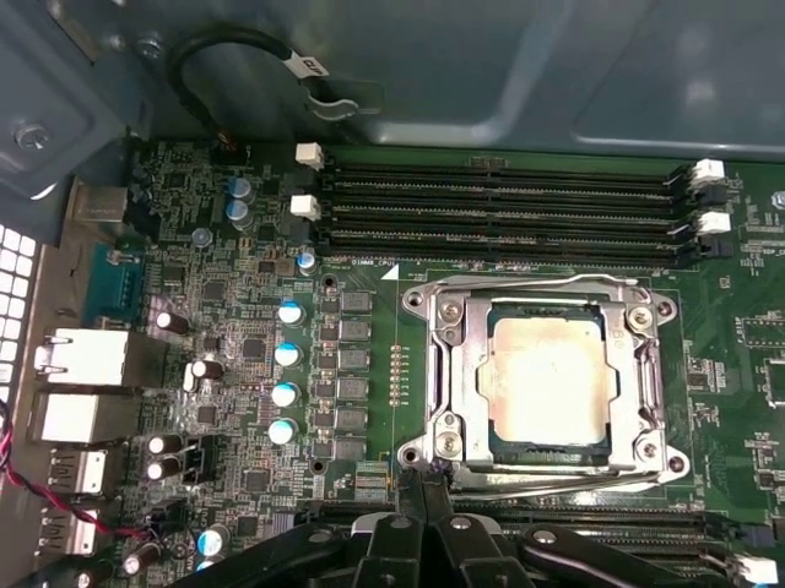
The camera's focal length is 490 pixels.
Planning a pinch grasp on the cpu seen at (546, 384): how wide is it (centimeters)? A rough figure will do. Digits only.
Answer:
5
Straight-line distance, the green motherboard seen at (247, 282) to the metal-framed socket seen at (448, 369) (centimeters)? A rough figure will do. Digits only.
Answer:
8
